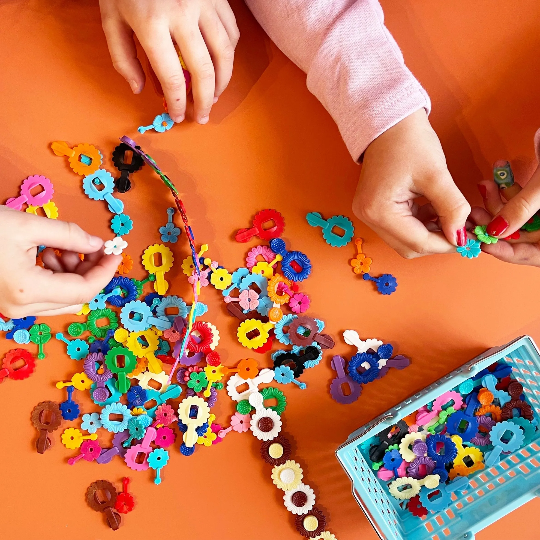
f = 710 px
Prompt: What's the distance to the plastic flower clip near (170, 229) from the camera position?
Response: approx. 684 millimeters

Prompt: Depth to the scalloped ring piece near (104, 504), please.
Response: approx. 691 millimeters

Prompt: need distance the yellow flower clip near (158, 265) to the small blue flower piece near (330, 226)
Response: approx. 172 millimeters

Prompt: Does the yellow flower clip near (158, 265) fall at a range of less than 2000 millimeters from the camera?
Response: yep

Prompt: I'd like the distance from the camera to the orange daisy piece near (361, 259).
Response: approx. 685 millimeters

Prompt: From the camera's point of view, is the point at (196, 170) more than 490 millimeters away?
Response: yep

